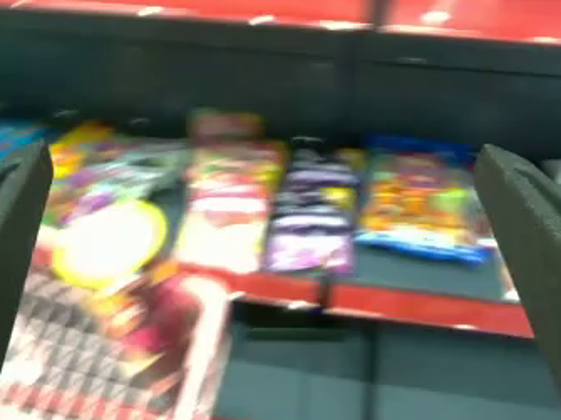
The depth of the point at (442, 412) exceeds that of the point at (123, 263) by 67 centimetres.
The depth of the point at (528, 399) exceeds that of the point at (109, 62) by 21 centimetres.
The depth of the point at (369, 414) exceeds that of the point at (297, 159) by 13 centimetres.
The point at (504, 129) lies at roughly 89 centimetres from the camera.
The point at (109, 62) and the point at (297, 159) sit about 35 centimetres from each other.
